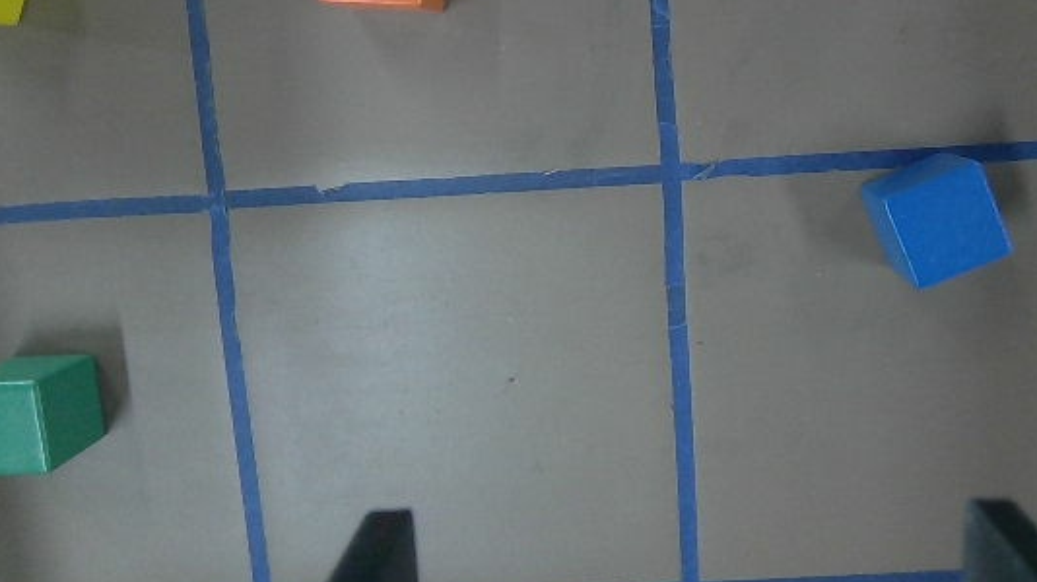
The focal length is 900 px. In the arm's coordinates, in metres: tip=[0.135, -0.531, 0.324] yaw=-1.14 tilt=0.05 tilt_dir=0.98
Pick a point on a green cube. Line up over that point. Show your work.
Green cube: at (45, 394)
Spot straight below the gripper: (657, 264)
Error right in the image ≈ -0.313 m
Error up in the image ≈ -0.054 m
Image right, in the arm's axes = (cos(yaw), sin(yaw)) = (cos(-1.14), sin(-1.14)) = (0.418, -0.909)
Image up, in the arm's axes = (-sin(yaw), cos(yaw)) = (0.909, 0.418)
Move = error right × image right + error up × image up = -0.313 × (0.418, -0.909) + (-0.054) × (0.909, 0.418) = (-0.180, 0.262) m
Target = tip + move = (0.135, -0.531) + (-0.180, 0.262) = (-0.045, -0.269) m
Distance to move = √((-0.180)² + 0.262²) = 0.318 m
Lined up to begin with (within 0.02 m)? 0.318 ≥ 0.02, so no
